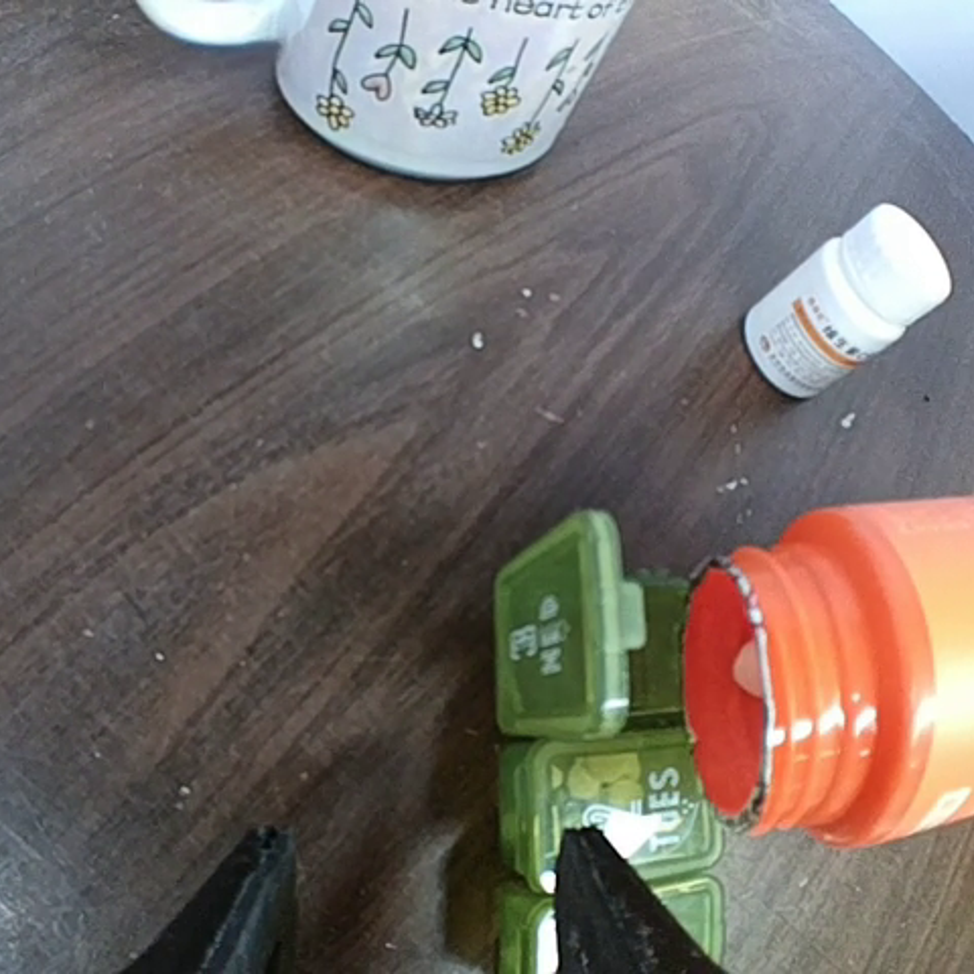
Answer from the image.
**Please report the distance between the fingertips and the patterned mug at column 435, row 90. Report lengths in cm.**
From the end effector fingertips to the patterned mug at column 435, row 90 it is 15.4 centimetres.

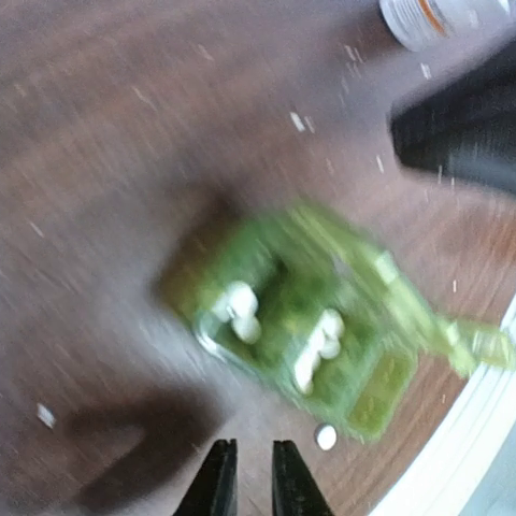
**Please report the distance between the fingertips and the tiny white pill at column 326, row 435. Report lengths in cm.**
From the end effector fingertips to the tiny white pill at column 326, row 435 it is 5.2 centimetres.

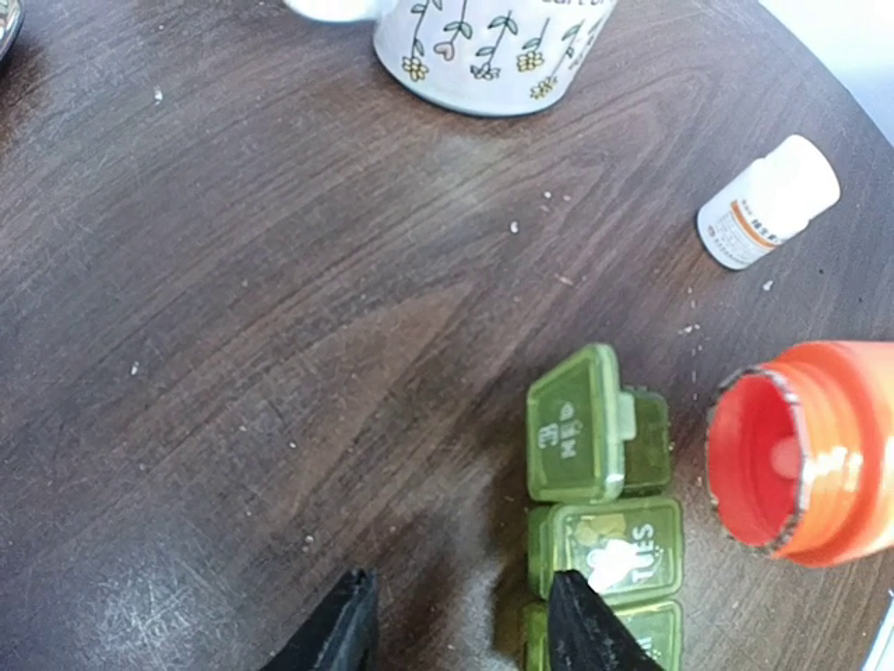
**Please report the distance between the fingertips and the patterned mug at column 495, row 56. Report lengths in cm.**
From the end effector fingertips to the patterned mug at column 495, row 56 it is 15.6 centimetres.

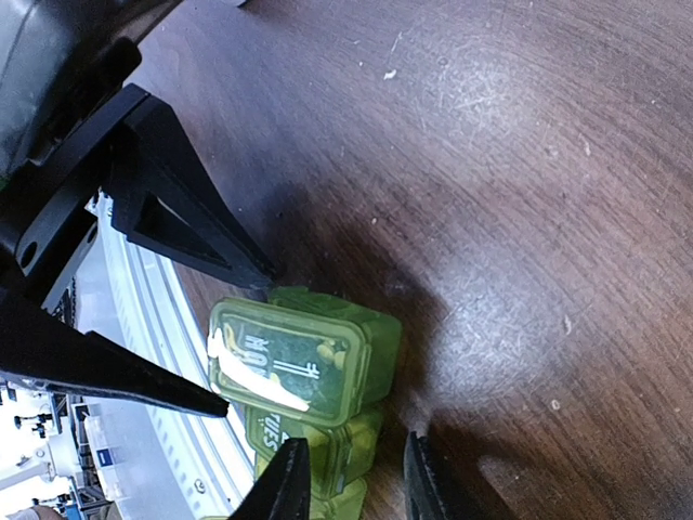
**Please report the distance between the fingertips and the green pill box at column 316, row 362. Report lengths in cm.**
From the end effector fingertips to the green pill box at column 316, row 362 it is 3.2 centimetres.

